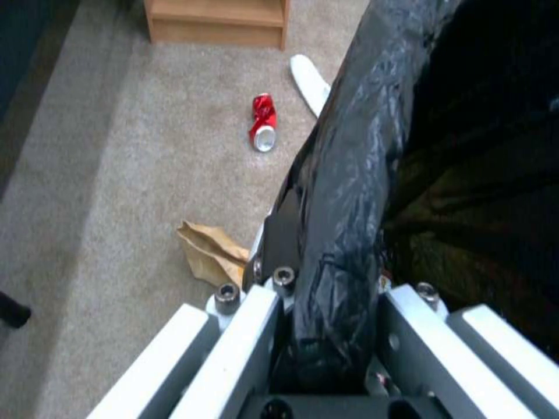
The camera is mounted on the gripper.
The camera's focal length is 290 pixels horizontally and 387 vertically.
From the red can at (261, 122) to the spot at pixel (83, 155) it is 40 cm.
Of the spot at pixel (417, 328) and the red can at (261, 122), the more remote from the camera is the red can at (261, 122).
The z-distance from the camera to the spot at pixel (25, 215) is 55 cm.
